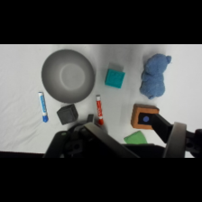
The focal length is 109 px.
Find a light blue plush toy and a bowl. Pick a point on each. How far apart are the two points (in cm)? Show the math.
Light blue plush toy: at (154, 76), depth: about 37.2 cm
Bowl: at (69, 76), depth: about 40.9 cm
Difference across the image: about 30.4 cm
Depth difference = 40.9 - 37.2 = 3.7 cm
Total distance = sqrt(difference across the image^2 + depth difference^2) = sqrt(30.4^2 + 3.7^2) = 30.6 cm
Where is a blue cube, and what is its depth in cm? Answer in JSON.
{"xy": [115, 78], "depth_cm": 36.9}
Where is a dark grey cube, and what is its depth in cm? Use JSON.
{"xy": [67, 114], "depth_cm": 39.7}
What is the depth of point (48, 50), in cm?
38.8
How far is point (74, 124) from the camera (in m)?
0.461
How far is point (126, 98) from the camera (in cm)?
43.6
